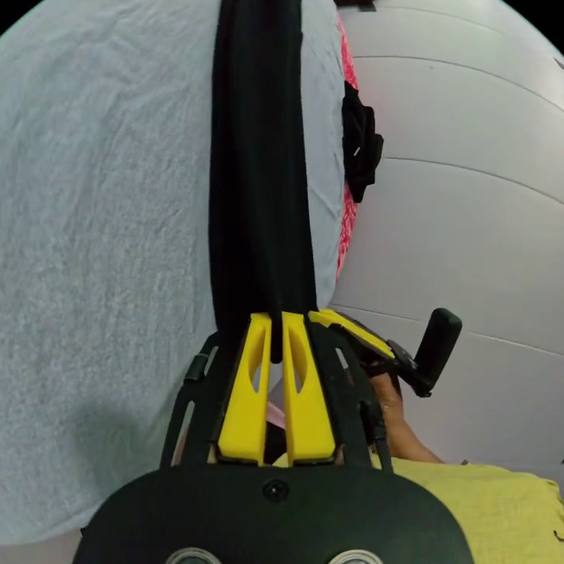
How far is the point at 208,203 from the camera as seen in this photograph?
0.172 m

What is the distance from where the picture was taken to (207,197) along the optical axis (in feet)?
0.558

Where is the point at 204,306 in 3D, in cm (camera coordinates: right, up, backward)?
(-6.5, -1.9, -17.7)

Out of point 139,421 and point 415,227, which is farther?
point 415,227

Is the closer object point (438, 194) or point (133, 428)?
point (133, 428)

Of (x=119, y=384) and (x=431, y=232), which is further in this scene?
(x=431, y=232)

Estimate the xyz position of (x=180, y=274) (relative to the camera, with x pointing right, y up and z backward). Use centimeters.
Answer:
(-7.5, 0.8, -15.3)

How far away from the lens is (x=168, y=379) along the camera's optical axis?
143 mm

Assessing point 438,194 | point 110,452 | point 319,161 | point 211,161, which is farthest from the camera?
point 438,194

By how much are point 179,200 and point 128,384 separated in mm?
133

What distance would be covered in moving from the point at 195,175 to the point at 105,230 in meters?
0.083

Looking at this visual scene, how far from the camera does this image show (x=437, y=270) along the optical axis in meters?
0.769

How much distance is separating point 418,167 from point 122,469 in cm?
114.4

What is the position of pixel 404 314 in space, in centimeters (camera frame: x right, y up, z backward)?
(52.5, -12.4, -84.5)

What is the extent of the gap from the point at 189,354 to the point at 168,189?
127mm

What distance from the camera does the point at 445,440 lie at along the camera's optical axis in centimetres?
73.0

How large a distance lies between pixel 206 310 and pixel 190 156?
126 mm

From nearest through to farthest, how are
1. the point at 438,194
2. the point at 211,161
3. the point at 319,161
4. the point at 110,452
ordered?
the point at 110,452, the point at 211,161, the point at 319,161, the point at 438,194

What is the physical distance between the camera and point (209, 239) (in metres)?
0.176

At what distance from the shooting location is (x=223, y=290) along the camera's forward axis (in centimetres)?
18.7

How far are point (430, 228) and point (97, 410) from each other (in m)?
1.033

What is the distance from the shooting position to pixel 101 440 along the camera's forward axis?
0.283 ft

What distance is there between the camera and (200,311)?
17.2 centimetres
